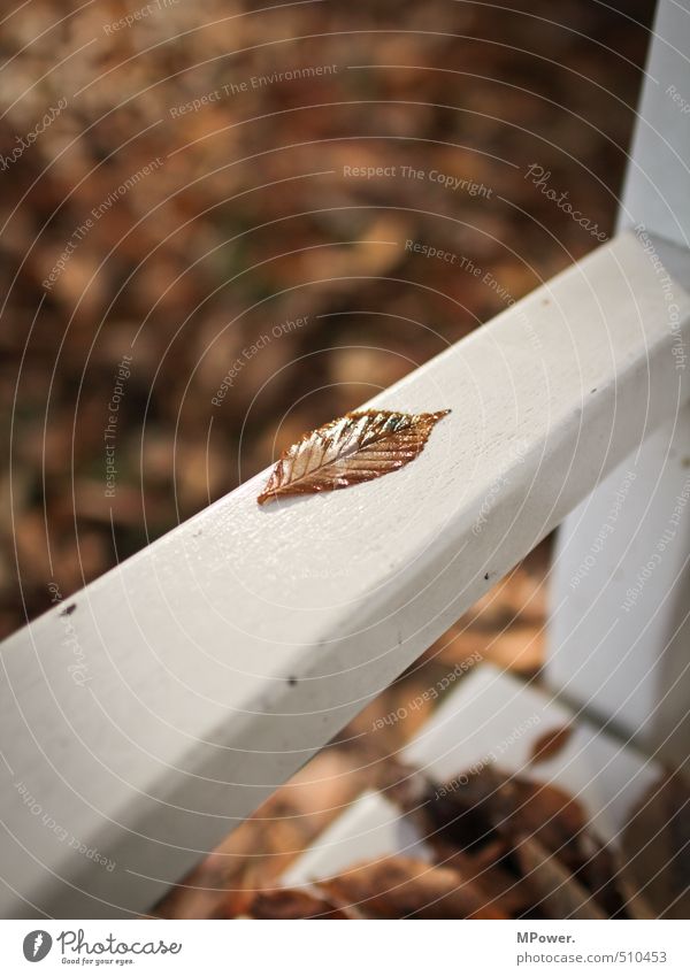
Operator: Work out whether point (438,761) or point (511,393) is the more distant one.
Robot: point (438,761)
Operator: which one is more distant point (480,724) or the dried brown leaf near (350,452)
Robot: point (480,724)
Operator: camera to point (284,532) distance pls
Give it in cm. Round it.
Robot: 38
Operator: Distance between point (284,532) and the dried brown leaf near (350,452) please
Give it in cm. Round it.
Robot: 4
